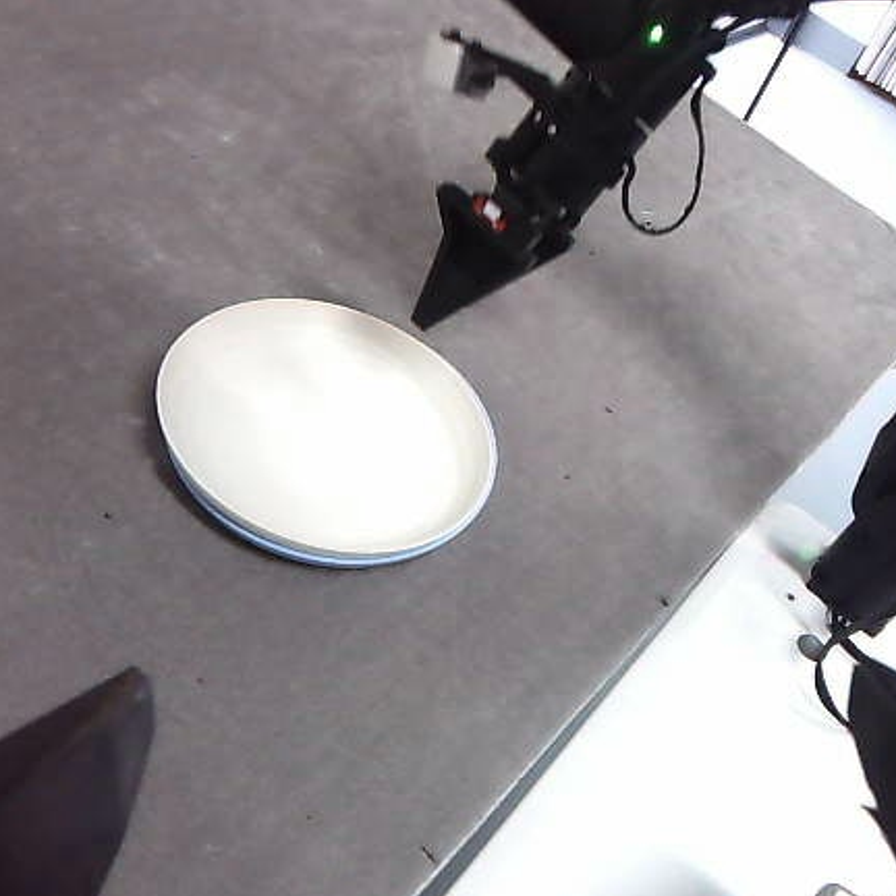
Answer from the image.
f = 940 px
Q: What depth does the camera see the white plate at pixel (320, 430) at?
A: 58.4 cm
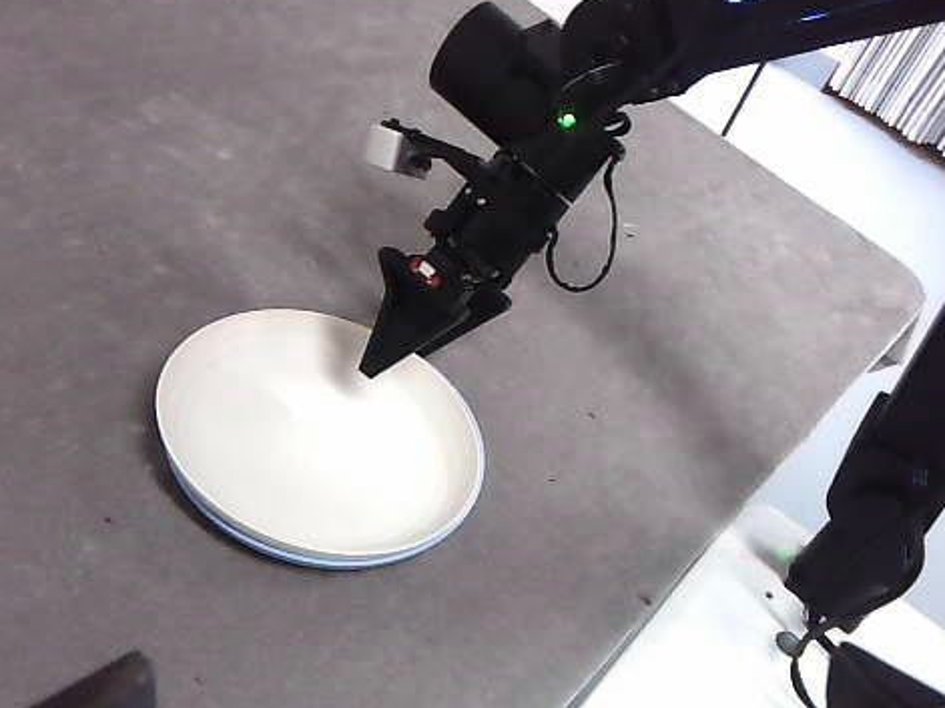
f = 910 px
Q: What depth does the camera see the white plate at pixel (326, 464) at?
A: 57.4 cm
